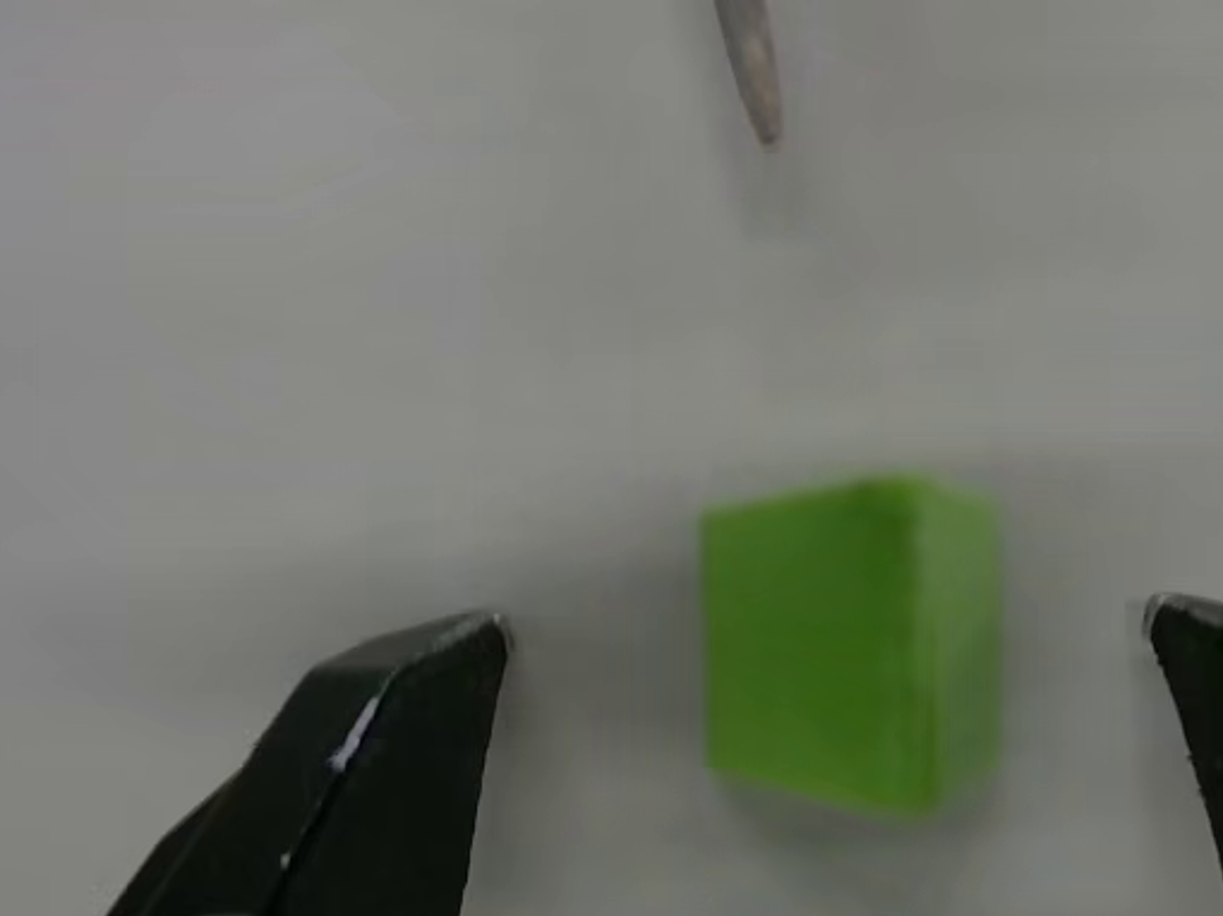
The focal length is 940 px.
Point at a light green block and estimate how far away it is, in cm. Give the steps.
Location: (850, 598)
Opposite edges: (851, 485), (851, 804)
Size in the image = 804 - 485 = 319 px
Physical size: about 2.9 cm
Depth = focal length * physical size / size in the image = 940 * 2.9 / 319 = 8.5 cm
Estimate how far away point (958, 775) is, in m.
0.091
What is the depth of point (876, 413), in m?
0.104
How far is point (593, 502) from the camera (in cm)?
10.2
